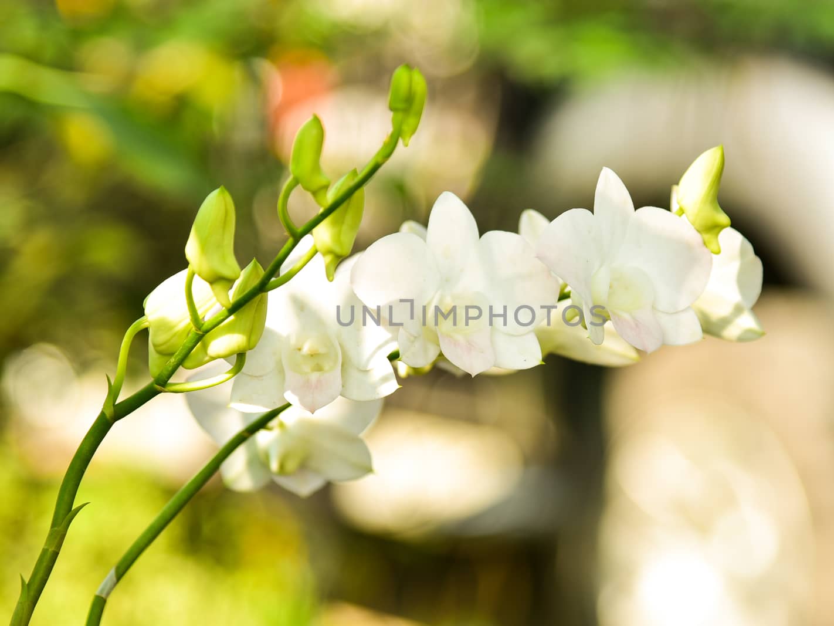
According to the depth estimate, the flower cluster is 38 cm from the camera.
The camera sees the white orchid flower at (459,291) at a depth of 38 cm.
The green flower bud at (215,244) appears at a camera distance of 35 cm.
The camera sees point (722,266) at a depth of 40 cm.
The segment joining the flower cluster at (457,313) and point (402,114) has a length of 6 cm.
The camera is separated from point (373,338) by 38 cm.
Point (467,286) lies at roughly 38 cm from the camera.
